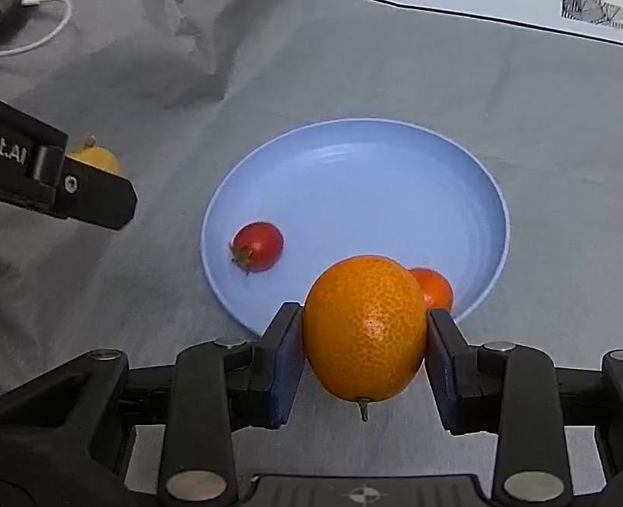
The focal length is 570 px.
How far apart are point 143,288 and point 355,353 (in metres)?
0.289

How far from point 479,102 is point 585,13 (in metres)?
0.207

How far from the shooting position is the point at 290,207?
40.5 cm

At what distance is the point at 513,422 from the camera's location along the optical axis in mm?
74

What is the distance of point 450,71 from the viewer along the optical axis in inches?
19.49

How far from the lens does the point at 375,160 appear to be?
16.56 inches

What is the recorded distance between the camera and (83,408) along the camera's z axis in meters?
0.079

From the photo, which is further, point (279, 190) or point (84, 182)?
point (279, 190)

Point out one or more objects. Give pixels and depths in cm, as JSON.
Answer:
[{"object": "orange kumquat", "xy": [366, 340], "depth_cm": 12.7}]

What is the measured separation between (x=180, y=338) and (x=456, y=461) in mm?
182

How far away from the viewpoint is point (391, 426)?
30.5 cm

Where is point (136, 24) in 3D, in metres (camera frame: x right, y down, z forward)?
(-0.137, -0.169, 0.399)

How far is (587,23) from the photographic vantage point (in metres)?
0.517

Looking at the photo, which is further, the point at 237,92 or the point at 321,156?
the point at 237,92

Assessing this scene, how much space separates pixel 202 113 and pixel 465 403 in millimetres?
442

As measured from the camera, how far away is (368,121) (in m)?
0.423

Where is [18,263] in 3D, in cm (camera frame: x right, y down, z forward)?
(-18.7, 1.1, 33.3)

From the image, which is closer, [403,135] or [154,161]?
[403,135]
